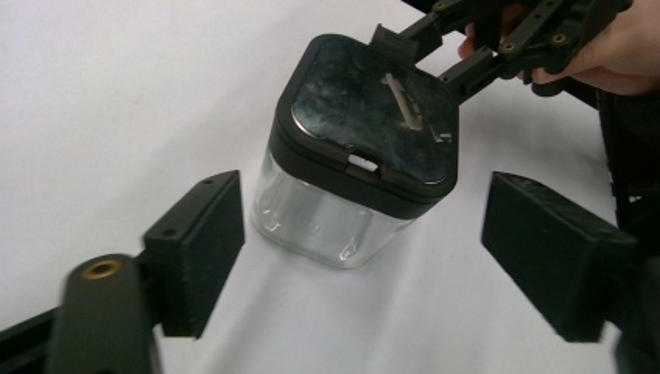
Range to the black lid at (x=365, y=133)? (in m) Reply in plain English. The camera is separated from the black lid at (x=365, y=133) by 0.12m.
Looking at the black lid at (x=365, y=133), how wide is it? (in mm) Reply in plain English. A grasp on the black lid at (x=365, y=133) requires a jaw opening of about 71mm.
